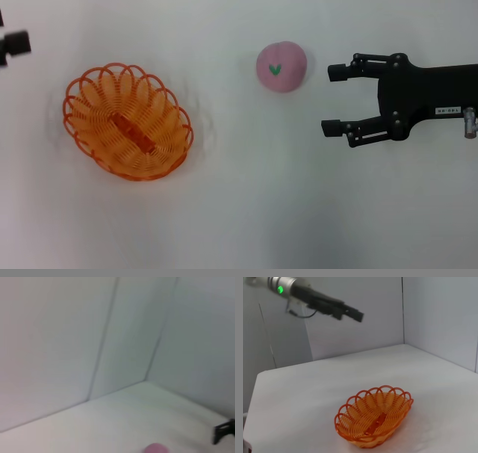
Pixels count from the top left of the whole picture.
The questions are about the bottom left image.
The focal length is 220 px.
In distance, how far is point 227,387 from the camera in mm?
838

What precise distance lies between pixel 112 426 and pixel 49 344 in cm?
26.4

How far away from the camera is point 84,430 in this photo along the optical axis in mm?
529

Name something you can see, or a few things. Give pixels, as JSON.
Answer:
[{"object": "peach", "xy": [156, 448]}]

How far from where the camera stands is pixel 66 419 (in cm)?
55.1

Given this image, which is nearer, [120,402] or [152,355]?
[120,402]

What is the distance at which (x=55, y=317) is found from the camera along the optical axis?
44.6cm

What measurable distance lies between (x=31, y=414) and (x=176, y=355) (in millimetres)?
630

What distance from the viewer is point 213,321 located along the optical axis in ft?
2.747

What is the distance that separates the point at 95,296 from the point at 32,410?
293 millimetres

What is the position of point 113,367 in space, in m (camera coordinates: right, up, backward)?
(-0.004, -0.006, -0.709)

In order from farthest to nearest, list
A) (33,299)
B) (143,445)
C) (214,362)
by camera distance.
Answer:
(214,362) > (143,445) > (33,299)

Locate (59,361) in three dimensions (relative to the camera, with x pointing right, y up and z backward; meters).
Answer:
(-0.125, 0.009, -0.504)

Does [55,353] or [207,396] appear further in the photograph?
[207,396]

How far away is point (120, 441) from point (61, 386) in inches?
7.54

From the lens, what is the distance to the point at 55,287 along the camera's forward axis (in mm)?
422

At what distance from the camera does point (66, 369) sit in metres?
0.534

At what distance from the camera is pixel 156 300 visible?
2.549ft
